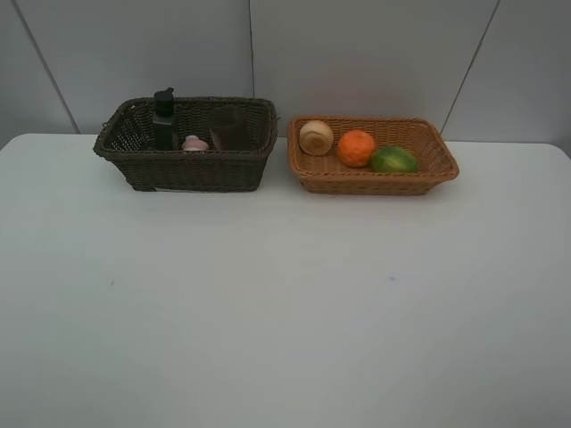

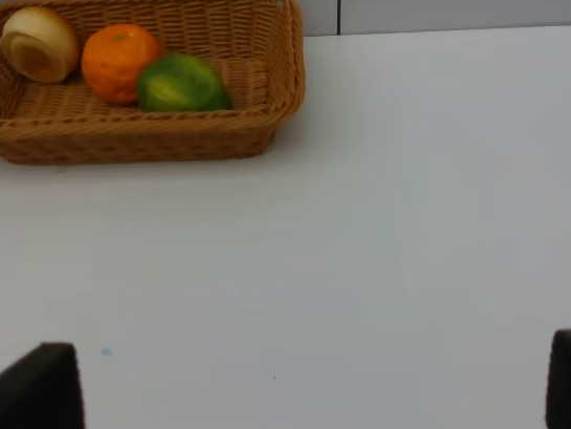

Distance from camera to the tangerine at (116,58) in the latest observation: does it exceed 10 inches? Yes.
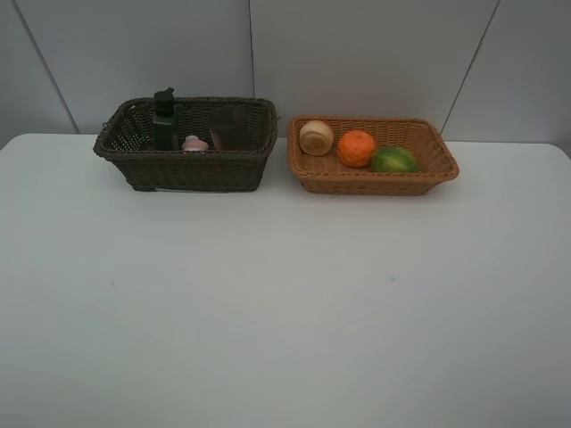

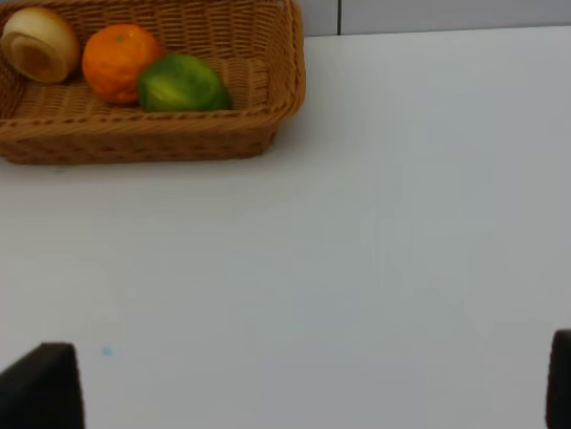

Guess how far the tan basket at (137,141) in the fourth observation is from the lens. Close to 20.1 inches.
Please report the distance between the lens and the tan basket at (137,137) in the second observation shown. Estimated at 19.7 inches.
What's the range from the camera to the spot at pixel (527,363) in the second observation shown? It's about 16.0 inches away.
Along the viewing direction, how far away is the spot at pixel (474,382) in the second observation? About 15.7 inches.
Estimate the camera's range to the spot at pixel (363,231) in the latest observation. The camera is 19.2 inches from the spot at pixel (363,231) in the latest observation.
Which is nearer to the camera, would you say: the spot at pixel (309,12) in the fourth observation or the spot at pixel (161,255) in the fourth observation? The spot at pixel (161,255) in the fourth observation, I think.
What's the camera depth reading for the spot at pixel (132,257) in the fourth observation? Maybe 18.9 inches.
